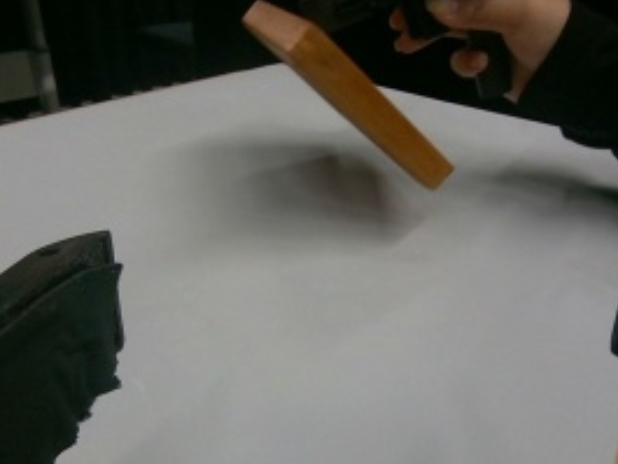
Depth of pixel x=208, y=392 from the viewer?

0.208 metres

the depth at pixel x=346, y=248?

0.312 metres

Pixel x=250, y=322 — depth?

0.247 metres

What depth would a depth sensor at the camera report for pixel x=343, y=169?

0.415 metres

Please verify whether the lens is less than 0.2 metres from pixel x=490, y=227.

No

